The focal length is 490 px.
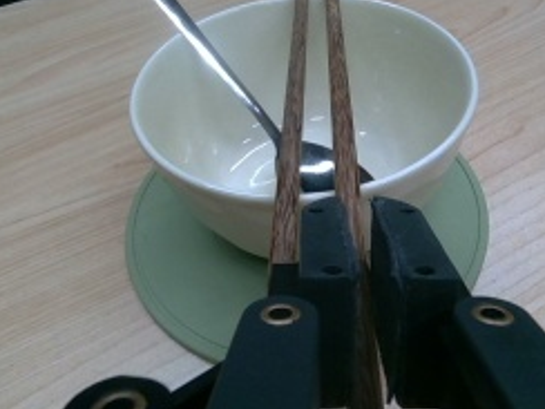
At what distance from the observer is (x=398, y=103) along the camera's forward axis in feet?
0.682

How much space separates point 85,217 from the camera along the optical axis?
0.772 ft

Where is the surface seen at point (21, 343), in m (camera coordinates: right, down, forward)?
(-0.097, 0.054, 0.194)

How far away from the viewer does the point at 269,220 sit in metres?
0.144

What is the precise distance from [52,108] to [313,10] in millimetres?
173

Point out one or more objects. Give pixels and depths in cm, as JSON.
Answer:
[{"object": "metal spoon", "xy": [193, 30], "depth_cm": 19.8}, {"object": "round green coaster", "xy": [170, 269], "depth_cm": 20.4}, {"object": "cream bowl", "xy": [416, 68], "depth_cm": 19.6}]

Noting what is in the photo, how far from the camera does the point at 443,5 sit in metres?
0.331

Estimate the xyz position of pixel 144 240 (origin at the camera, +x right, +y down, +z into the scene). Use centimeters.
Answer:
(-5.6, 1.6, 21.6)

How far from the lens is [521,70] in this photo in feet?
0.899

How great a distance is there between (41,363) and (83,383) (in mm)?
20

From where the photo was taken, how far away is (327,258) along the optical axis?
0.080 m

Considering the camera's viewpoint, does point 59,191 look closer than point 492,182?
No

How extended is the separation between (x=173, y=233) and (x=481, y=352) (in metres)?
0.171

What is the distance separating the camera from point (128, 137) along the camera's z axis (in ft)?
0.891

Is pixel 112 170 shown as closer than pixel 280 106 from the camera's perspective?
No

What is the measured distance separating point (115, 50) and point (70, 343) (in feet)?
0.704

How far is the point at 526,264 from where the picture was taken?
0.621ft

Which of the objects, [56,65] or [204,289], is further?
[56,65]
